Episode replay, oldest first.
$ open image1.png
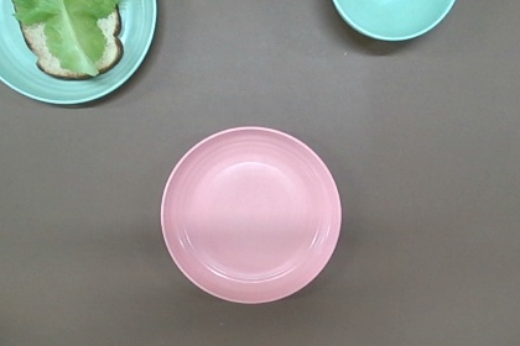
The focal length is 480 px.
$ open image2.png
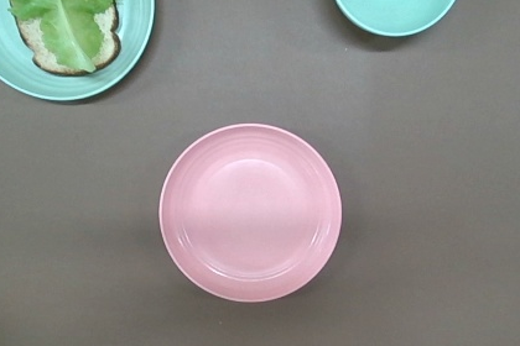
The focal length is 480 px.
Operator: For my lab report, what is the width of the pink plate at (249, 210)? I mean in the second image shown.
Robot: 200 mm.
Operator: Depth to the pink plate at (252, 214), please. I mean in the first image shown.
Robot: 552 mm.
